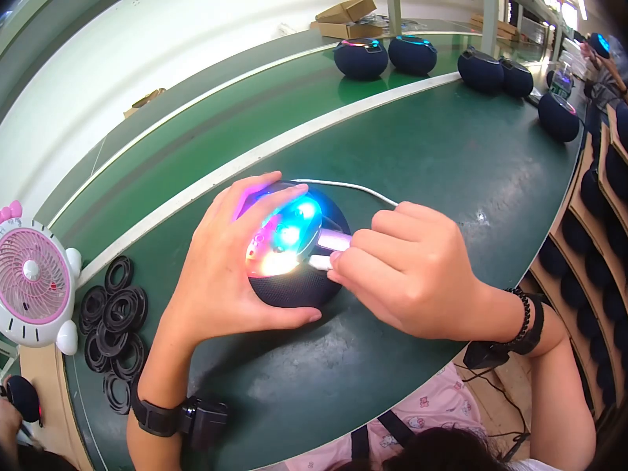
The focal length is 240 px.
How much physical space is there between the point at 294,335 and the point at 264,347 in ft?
0.119

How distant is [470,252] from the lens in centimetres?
25.9

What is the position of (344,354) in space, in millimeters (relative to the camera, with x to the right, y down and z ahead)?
(32, 123, 227)

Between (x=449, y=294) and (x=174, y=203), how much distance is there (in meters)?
0.420

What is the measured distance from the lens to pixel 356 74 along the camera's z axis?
0.526 m

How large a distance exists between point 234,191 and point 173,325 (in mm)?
119

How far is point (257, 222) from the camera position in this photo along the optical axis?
0.569 feet

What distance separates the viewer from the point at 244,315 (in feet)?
0.527

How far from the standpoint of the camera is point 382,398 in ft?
0.649

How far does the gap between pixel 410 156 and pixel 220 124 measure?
42.3 cm

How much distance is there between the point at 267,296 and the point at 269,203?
0.070m

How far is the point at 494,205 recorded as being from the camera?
0.927 ft

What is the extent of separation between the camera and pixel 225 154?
489mm

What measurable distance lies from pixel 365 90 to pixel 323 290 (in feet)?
1.895

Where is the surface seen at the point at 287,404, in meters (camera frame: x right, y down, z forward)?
(-0.025, 0.175, 0.205)

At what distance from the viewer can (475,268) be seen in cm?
24.9

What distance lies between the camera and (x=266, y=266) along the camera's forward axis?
0.593ft

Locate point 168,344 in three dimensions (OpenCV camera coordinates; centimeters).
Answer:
(-10.8, 8.3, 14.5)
